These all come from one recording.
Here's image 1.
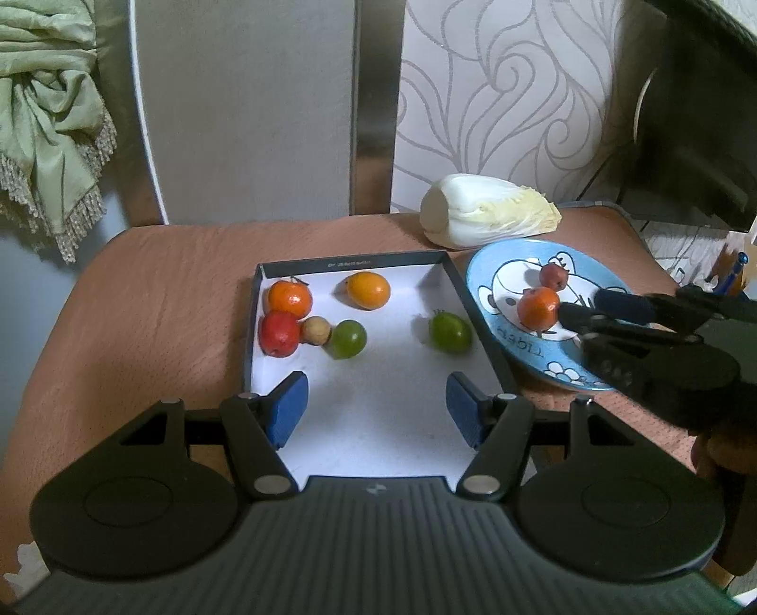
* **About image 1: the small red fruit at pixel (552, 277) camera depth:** 32.4 centimeters.
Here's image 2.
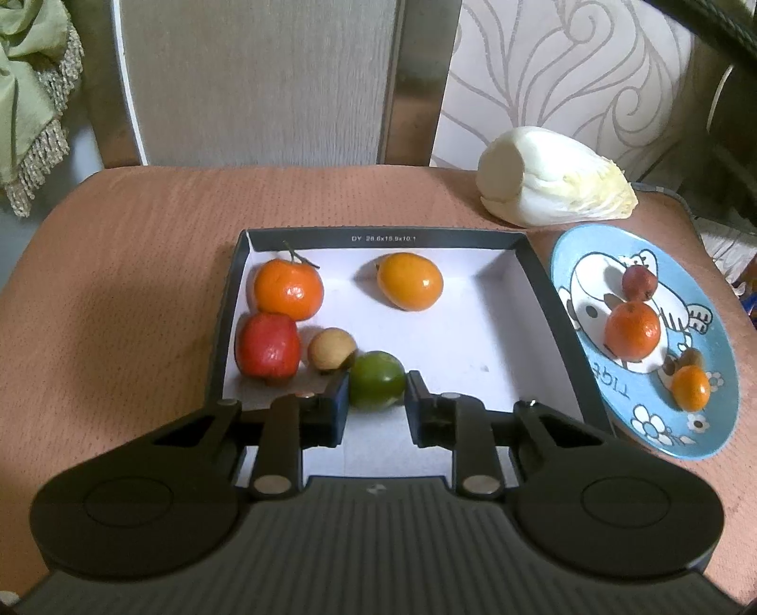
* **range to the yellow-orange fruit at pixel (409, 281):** 18.9 centimeters.
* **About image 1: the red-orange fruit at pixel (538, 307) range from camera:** 27.8 centimeters.
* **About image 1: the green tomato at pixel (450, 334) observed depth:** 26.5 centimeters.
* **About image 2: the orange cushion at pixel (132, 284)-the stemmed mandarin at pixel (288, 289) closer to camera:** The stemmed mandarin.
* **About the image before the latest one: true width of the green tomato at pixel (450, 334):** 3.6 centimeters.
